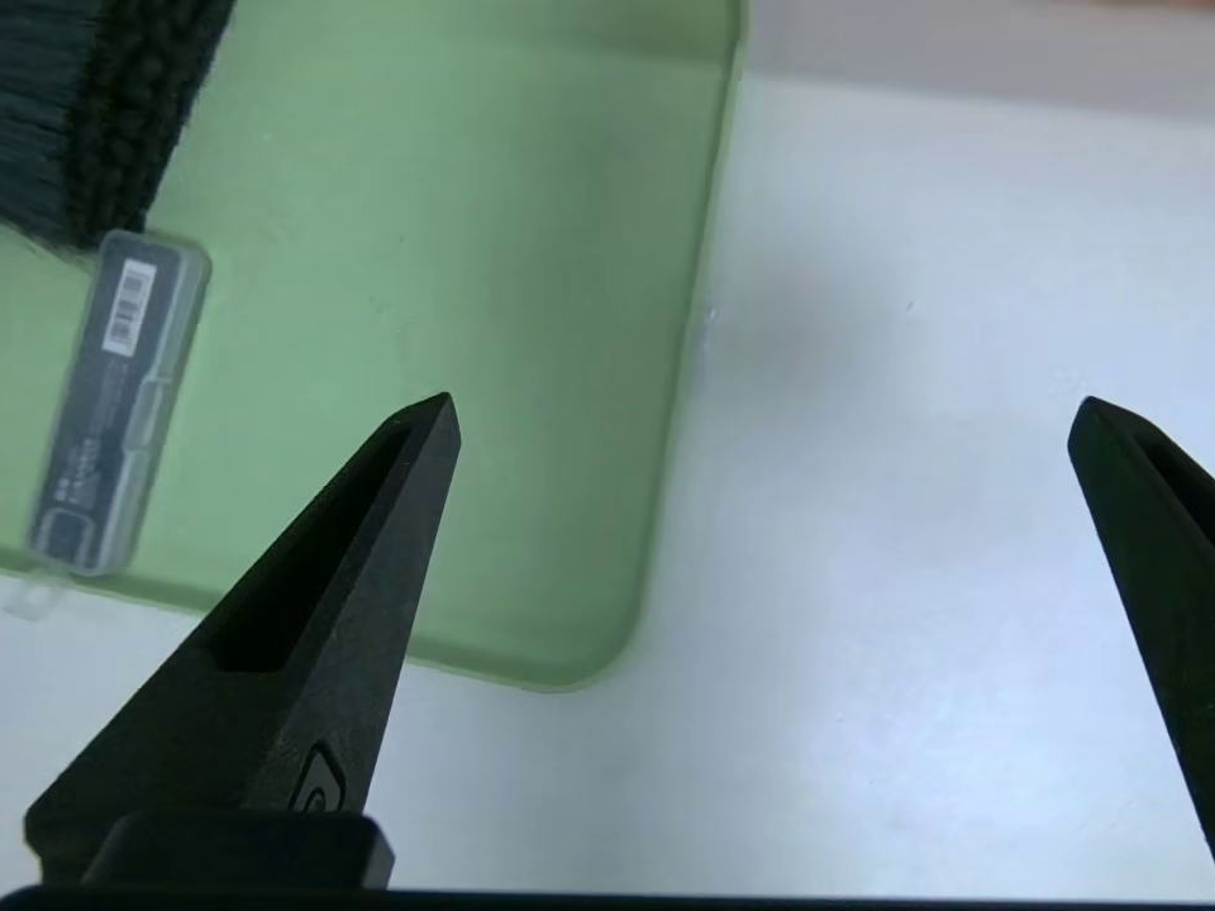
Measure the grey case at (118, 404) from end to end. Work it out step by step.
Physical size ≈ 12.9 cm
Endpoints: (76, 576), (161, 235)
Apparent size = √((161 - 76)² + (576 - 235)²) = 351 px
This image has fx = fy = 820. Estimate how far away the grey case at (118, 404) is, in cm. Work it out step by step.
Distance = focal length × physical size / apparent size = 820 × 12.9 / 351 = 30.1 cm
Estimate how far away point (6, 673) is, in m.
0.320
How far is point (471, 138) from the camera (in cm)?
30.1
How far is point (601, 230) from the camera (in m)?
0.295
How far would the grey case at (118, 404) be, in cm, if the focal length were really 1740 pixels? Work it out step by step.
Distance = focal length × physical size / apparent size = 1740 × 12.9 / 351 = 63.9 cm
